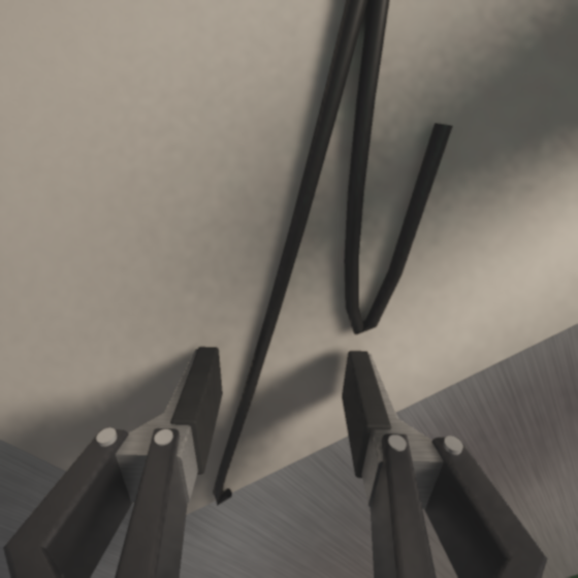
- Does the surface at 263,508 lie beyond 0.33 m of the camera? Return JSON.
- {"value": false}
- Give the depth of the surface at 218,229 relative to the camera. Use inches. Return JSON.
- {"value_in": 4.1}
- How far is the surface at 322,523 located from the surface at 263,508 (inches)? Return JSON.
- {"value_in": 1.7}
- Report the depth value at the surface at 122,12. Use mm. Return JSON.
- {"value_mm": 76}
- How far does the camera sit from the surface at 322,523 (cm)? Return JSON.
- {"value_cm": 20.8}
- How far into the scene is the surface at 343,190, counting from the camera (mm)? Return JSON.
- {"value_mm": 101}
